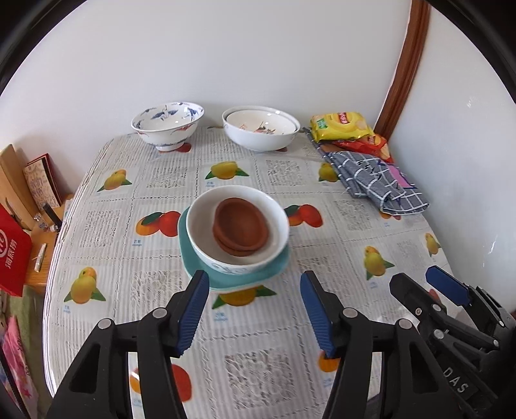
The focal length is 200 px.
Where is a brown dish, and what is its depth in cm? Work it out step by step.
Position in the image: (241, 228)
Endpoints: (222, 201), (255, 251)
Apparent size = √((255 - 222)² + (251 - 201)²) = 60 px
Physical size ≈ 7.3 cm
Depth = focal length × physical size / apparent size = 200 × 7.3 / 60 = 24.3 cm
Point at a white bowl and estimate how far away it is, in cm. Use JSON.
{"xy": [201, 213], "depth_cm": 23.8}
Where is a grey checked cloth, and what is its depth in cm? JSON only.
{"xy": [364, 175], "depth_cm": 37.7}
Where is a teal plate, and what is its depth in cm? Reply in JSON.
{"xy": [221, 282], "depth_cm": 21.9}
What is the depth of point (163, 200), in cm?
33.4
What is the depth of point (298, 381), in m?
0.188
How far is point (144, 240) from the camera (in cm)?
28.1
